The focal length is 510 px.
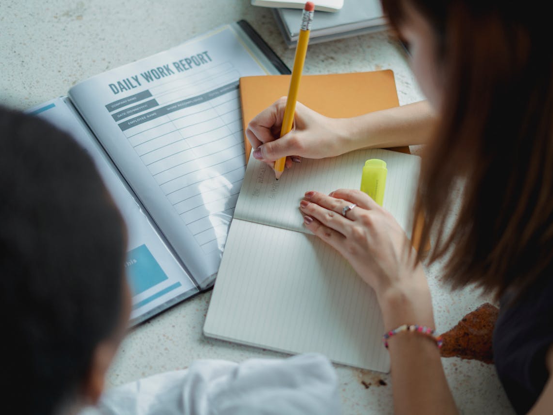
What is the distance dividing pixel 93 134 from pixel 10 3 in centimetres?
34

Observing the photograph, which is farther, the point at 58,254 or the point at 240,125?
the point at 240,125

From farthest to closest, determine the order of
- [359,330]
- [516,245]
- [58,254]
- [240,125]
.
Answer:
[240,125] > [359,330] > [516,245] > [58,254]

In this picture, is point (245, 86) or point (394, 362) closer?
point (394, 362)

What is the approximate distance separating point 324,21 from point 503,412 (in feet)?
2.14

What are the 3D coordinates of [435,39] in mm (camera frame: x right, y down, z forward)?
(141, -149, 450)

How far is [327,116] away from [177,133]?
0.24 metres

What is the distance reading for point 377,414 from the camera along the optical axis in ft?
1.94

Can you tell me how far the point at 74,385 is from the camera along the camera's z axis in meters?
0.36

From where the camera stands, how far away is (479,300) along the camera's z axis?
671 mm

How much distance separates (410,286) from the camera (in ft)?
2.09

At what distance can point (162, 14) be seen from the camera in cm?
93

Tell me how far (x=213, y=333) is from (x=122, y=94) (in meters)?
0.42

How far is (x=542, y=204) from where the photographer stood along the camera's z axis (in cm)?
47

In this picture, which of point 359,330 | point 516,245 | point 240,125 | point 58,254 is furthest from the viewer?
point 240,125

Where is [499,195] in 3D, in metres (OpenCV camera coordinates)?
(0.22, -0.01, 0.49)

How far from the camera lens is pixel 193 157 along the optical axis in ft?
2.51

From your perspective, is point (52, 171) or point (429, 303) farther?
point (429, 303)

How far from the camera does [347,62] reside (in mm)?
895

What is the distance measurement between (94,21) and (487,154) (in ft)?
2.43

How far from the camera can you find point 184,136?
0.78 meters

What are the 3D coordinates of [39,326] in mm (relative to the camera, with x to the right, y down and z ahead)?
(-149, 75, 324)

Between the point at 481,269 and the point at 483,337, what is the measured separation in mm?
123
